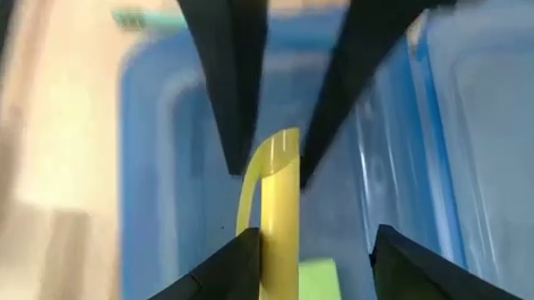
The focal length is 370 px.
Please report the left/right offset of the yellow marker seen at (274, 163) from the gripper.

1.2 centimetres left, more or less.

